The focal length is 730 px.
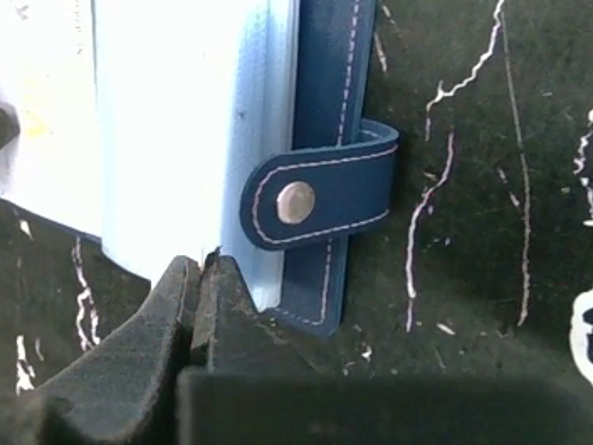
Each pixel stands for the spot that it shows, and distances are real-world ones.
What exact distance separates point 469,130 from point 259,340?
93 mm

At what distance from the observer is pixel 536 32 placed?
0.156 meters

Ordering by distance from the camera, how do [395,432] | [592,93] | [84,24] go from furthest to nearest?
[84,24] > [592,93] > [395,432]

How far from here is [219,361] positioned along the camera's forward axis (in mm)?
88

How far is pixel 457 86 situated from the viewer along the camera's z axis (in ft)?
0.554

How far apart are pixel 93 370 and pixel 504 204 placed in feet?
0.372

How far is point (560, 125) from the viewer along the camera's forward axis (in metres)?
0.160

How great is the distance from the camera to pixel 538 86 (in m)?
0.159

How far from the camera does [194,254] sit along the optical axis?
0.206 metres

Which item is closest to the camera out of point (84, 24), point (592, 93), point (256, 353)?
point (256, 353)

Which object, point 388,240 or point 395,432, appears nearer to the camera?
point 395,432

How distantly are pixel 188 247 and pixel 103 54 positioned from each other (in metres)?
0.061

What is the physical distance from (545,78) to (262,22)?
66 millimetres

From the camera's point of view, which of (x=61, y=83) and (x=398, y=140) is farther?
(x=61, y=83)

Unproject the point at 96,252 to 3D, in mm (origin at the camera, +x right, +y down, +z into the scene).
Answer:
(-72, 11, 257)

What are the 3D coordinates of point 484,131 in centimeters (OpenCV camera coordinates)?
(4.2, -2.1, 16.9)

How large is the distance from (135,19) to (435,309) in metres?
0.110

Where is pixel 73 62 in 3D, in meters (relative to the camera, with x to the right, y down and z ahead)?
(-0.069, -0.050, 0.219)

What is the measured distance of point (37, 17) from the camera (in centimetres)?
22.1

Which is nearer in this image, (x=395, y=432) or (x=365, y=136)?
(x=395, y=432)

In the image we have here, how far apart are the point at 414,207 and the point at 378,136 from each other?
20mm

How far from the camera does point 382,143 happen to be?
0.565ft

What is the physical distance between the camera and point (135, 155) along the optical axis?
0.680ft
